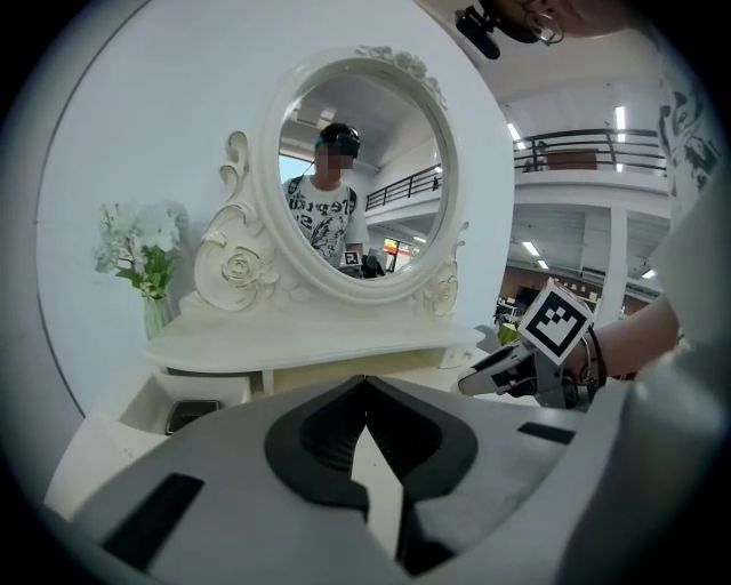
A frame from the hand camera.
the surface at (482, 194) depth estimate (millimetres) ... 511
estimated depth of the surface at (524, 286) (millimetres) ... 3732
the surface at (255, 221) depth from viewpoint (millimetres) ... 244
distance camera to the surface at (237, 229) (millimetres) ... 238
